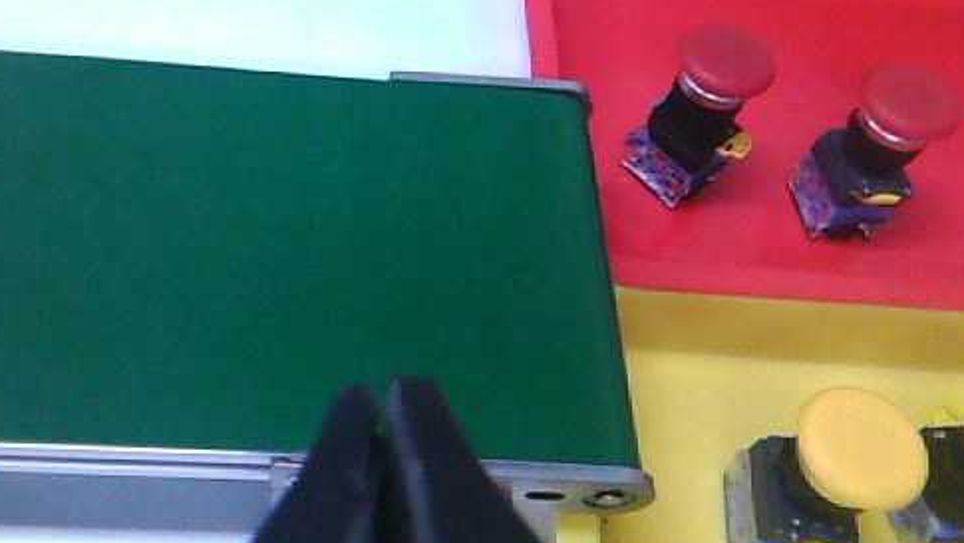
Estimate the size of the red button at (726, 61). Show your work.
Physical span ≈ 3.5 cm
Edges: (682, 61), (772, 61)
Apparent span = 772 - 682 = 90 px
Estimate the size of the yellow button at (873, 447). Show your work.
Physical span ≈ 3.6 cm
Edges: (798, 447), (923, 447)
Apparent span = 923 - 798 = 125 px
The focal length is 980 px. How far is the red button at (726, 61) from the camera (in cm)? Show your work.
Distance from the camera = focal length · physical span / apparent span = 980 · 3.5 / 90 = 38.1 cm
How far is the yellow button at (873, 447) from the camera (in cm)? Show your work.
Distance from the camera = focal length · physical span / apparent span = 980 · 3.6 / 125 = 28.2 cm
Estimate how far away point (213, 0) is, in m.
0.48
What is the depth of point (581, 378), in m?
0.30
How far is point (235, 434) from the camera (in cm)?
28.3
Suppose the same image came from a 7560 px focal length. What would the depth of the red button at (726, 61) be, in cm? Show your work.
Distance from the camera = focal length · physical span / apparent span = 7560 · 3.5 / 90 = 294.0 cm
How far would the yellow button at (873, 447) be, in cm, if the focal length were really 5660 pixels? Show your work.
Distance from the camera = focal length · physical span / apparent span = 5660 · 3.6 / 125 = 163.0 cm
